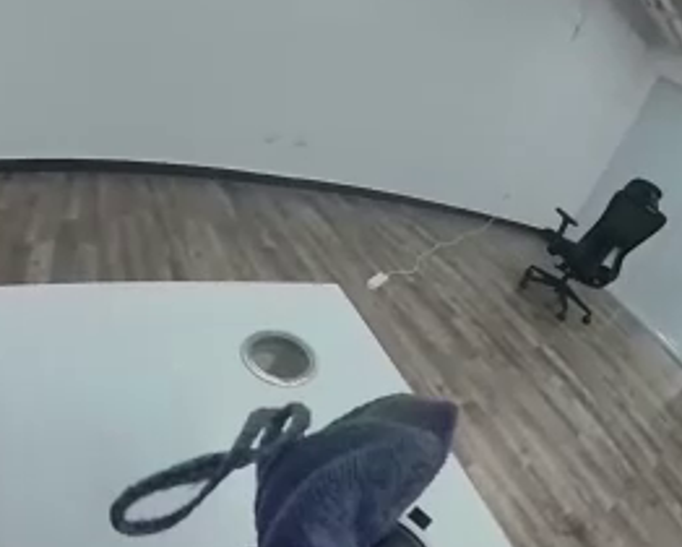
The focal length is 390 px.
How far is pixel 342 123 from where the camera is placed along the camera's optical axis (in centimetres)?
282.4

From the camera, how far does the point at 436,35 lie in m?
2.700

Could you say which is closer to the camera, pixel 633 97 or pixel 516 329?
pixel 516 329

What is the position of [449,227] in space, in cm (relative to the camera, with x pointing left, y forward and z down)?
(-91.4, 339.3, -40.0)

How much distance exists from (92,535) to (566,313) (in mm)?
3058

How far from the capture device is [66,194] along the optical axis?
196.2cm

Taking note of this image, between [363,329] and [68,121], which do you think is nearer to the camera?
[363,329]

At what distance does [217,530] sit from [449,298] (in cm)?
221.3

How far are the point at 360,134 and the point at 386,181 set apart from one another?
1.526 ft

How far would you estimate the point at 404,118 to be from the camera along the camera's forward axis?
117.37 inches

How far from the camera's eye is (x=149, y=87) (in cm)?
218.2

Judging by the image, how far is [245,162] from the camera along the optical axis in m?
2.699

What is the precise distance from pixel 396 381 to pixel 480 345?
69.69 inches

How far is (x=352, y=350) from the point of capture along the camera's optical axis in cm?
36.5

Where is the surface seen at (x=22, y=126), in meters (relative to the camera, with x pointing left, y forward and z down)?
(1.829, 1.932, -0.970)

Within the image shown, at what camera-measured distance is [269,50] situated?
235.7 cm

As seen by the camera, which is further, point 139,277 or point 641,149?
point 641,149

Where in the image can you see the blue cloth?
[339,490]
